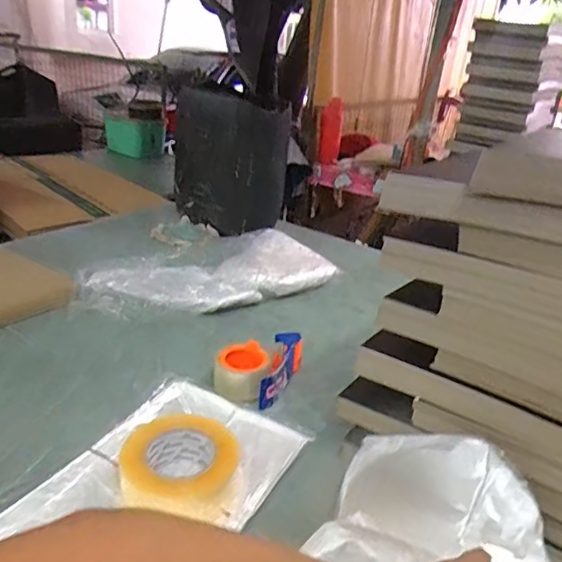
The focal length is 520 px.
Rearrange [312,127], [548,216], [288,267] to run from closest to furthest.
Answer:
[548,216] → [288,267] → [312,127]

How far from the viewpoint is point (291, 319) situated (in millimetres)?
1041

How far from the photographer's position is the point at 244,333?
0.994m

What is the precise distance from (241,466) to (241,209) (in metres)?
0.931

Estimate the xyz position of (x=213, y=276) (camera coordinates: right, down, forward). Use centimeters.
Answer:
(-14.7, -1.0, 113.1)

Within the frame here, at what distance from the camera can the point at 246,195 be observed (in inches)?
57.88

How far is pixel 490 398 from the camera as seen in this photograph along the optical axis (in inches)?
22.70

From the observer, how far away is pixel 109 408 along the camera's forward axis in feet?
2.573

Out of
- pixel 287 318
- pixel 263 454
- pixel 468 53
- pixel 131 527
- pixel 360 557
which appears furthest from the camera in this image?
pixel 468 53

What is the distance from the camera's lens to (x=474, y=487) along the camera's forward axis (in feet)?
1.596

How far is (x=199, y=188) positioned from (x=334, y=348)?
2.552ft

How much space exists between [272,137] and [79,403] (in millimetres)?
906

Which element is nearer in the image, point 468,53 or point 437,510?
point 437,510

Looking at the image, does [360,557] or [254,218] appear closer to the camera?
[360,557]

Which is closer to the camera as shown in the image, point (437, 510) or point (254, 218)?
point (437, 510)

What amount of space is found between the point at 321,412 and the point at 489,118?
184.0cm

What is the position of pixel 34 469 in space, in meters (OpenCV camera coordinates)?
(-0.315, 0.240, 0.667)

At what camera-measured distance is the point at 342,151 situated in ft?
8.974

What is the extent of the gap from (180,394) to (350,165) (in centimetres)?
210.2

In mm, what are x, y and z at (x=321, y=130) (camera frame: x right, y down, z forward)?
(210, -778, 2701)

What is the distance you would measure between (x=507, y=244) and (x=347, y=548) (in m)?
0.329

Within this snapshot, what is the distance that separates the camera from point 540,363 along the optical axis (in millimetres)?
544

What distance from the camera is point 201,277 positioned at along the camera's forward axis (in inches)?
44.53
